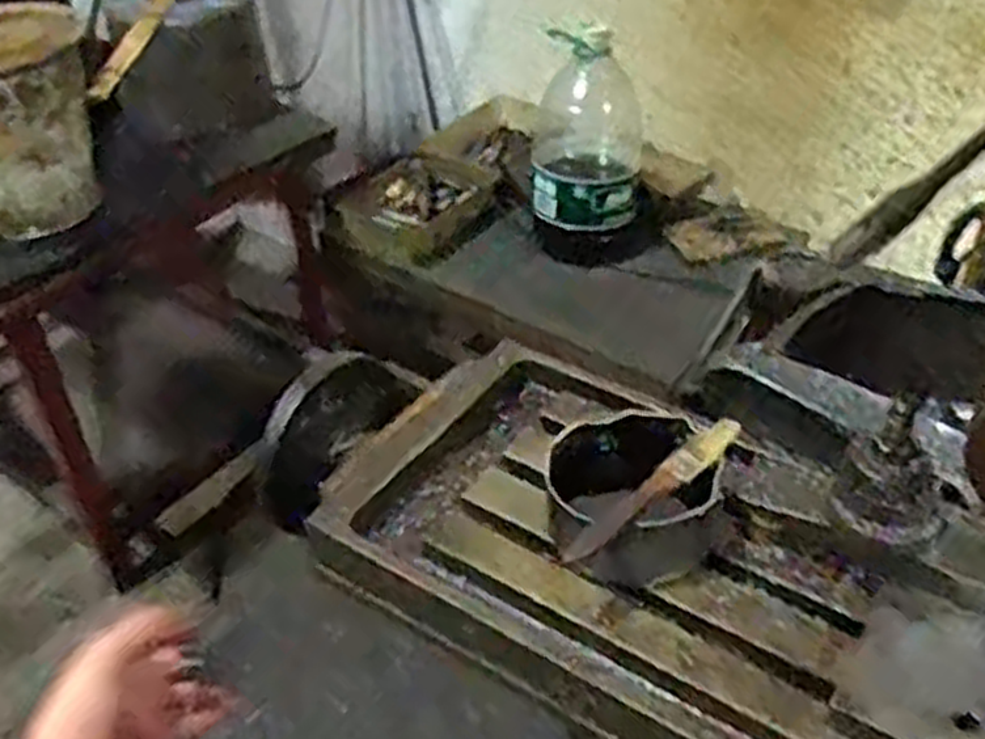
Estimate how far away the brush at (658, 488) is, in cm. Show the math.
Opposite edges: (560, 557), (738, 423)
Actual size across the line of sight: about 13.4 cm
Size in pixels = sqrt((738 - 560)^2 + (557 - 423)^2) = 223 px
Focal length: about 1000 px
Distance from the camera = focal length * actual size / size in pixels = 1000 * 13.4 / 223 = 60.1 cm
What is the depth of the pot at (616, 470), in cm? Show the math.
Opposite edges: (546, 499), (721, 499)
Actual size across the line of sight: about 11.2 cm
Size in pixels = 721 - 546 = 175 px
Distance from the camera = focal length * actual size / size in pixels = 1000 * 11.2 / 175 = 64.0 cm
